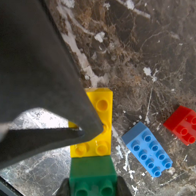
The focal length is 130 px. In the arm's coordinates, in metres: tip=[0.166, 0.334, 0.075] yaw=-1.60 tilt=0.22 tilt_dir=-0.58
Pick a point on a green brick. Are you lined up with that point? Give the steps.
Green brick: pixel (92, 195)
Going straight down, the gripper lands at: (94, 184)
Offset right in the image ≈ -0.002 m
Offset up in the image ≈ 0.002 m
Image right, in the arm's axes = (cos(yaw), sin(yaw)) = (cos(-1.60), sin(-1.60)) = (-0.029, -1.000)
Image up, in the arm's axes = (-sin(yaw), cos(yaw)) = (1.000, -0.029)
Move = offset right × image right + offset up × image up = -0.002 × (-0.029, -1.000) + 0.002 × (1.000, -0.029) = (0.002, 0.002) m
Goal = tip + move = (0.166, 0.334) + (0.002, 0.002) = (0.168, 0.336) m
Distance to move = √(0.002² + 0.002²) = 0.003 m
Lined up (within 0.02 m)? 0.003 < 0.02, so yes
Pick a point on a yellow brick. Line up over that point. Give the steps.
Yellow brick: pixel (104, 105)
Going straight down, the gripper lands at: (94, 184)
Offset right in the image ≈ 0.007 m
Offset up in the image ≈ 0.055 m
Image right, in the arm's axes = (cos(yaw), sin(yaw)) = (cos(-1.60), sin(-1.60)) = (-0.029, -1.000)
Image up, in the arm's axes = (-sin(yaw), cos(yaw)) = (1.000, -0.029)
Move = offset right × image right + offset up × image up = 0.007 × (-0.029, -1.000) + 0.055 × (1.000, -0.029) = (0.055, -0.009) m
Goal = tip + move = (0.166, 0.334) + (0.055, -0.009) = (0.221, 0.325) m
Distance to move = √(0.055² + (-0.009)²) = 0.056 m
Lined up before moving (within 0.02 m)? 0.056 ≥ 0.02, so no
